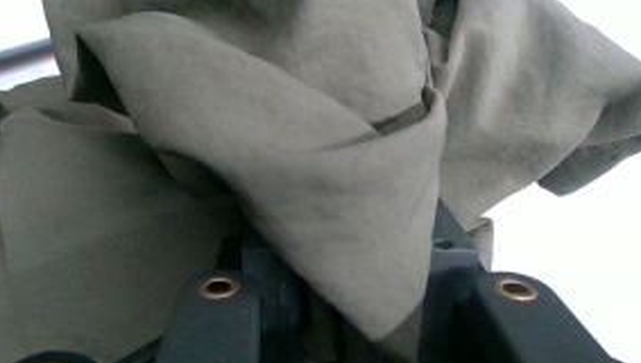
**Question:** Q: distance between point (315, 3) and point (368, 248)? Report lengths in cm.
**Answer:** Approximately 3.9 cm.

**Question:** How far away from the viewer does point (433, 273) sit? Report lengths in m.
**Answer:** That's 0.079 m.

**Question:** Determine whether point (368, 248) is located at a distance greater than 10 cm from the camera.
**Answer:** no

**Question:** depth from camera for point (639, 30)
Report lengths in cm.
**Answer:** About 53.3 cm from the camera.

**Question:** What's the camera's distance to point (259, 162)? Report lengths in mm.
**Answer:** It's about 70 mm away.

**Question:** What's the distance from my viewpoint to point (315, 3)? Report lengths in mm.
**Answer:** About 77 mm.

